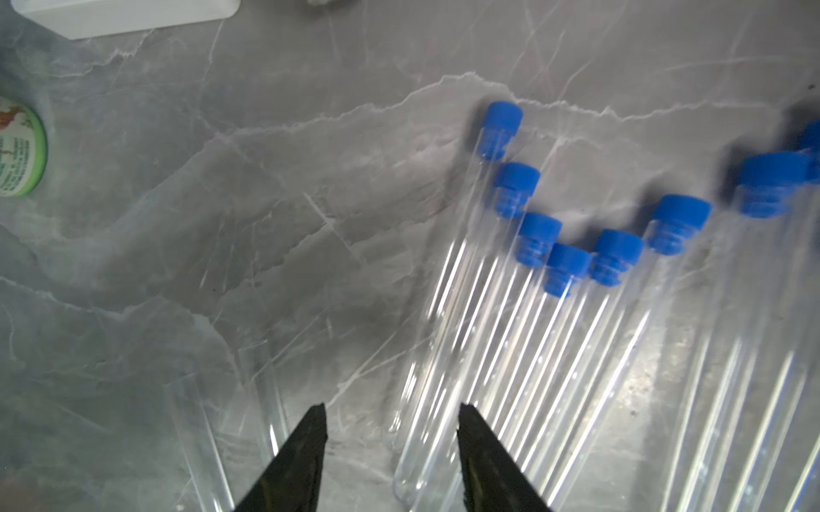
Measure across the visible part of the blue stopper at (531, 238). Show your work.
Physical size ≈ 1.4 cm
Edges: (518, 233), (551, 246)
Size in pixels = √((551 - 518)² + (246 - 233)²) = 35 px
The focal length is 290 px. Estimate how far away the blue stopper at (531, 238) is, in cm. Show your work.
Distance from the camera = focal length · physical size / size in pixels = 290 · 1.4 / 35 = 11.6 cm
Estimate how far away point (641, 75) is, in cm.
12.0
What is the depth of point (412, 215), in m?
0.142
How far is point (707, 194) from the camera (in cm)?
11.6
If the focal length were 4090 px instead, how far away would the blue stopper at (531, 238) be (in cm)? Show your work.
Distance from the camera = focal length · physical size / size in pixels = 4090 · 1.4 / 35 = 163.6 cm
